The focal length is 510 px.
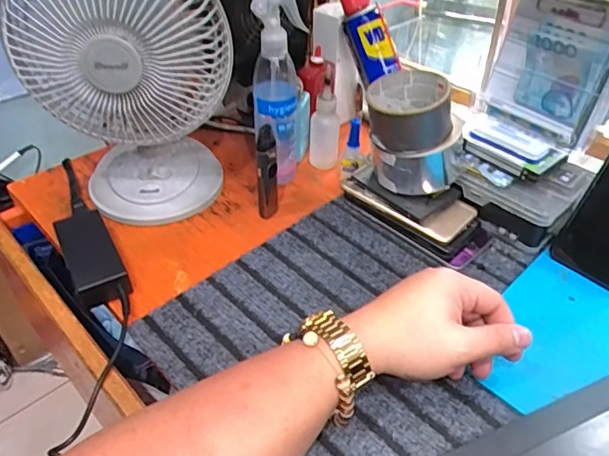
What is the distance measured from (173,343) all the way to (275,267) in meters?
0.127

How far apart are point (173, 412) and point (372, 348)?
0.475 feet

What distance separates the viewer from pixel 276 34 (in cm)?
52.6

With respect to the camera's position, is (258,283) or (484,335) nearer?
(484,335)

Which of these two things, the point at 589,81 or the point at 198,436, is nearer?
the point at 198,436

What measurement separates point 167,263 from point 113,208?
0.105m

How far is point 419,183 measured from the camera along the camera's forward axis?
54.6cm

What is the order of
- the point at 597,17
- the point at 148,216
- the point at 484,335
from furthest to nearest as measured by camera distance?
the point at 148,216 > the point at 597,17 > the point at 484,335

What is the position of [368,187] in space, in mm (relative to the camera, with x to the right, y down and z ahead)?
(72, -45, 577)

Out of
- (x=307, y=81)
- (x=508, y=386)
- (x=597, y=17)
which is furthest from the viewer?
(x=307, y=81)

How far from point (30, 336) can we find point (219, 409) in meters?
1.328

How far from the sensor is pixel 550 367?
434 mm

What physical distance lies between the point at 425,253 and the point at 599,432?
0.223m

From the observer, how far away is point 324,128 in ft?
2.101

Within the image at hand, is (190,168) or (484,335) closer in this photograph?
(484,335)

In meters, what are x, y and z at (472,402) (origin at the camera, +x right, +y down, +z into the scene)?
(0.136, 0.141, 0.412)

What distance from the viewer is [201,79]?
1.770 feet

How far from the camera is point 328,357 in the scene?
1.190ft

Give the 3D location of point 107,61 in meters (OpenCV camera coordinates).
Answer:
(-0.179, -0.152, 0.462)

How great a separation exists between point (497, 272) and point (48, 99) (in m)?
0.490

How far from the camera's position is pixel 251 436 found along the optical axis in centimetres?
31.8

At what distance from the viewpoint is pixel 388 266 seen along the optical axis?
526 millimetres

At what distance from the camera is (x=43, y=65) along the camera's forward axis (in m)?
0.545
